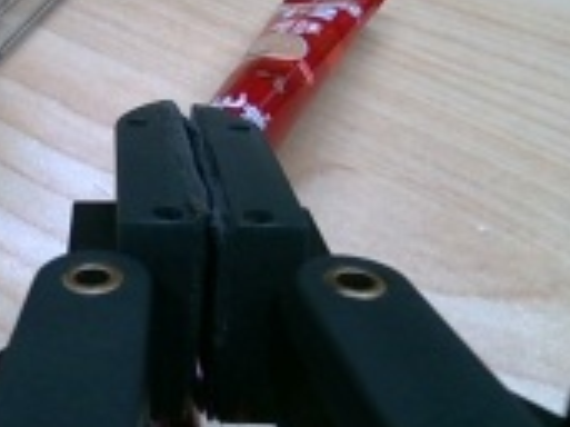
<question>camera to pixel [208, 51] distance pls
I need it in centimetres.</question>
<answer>Pixel [208, 51] sits about 17.8 centimetres away.</answer>
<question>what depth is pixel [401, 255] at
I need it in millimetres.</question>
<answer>Somewhere near 155 millimetres.</answer>
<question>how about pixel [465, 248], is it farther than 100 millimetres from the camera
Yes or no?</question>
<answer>yes</answer>
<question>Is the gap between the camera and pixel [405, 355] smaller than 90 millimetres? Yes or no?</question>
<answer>yes</answer>
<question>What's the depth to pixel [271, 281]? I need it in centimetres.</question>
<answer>About 8.2 centimetres from the camera.</answer>
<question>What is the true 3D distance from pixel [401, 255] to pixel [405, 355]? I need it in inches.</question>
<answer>That's roughly 3.5 inches.</answer>
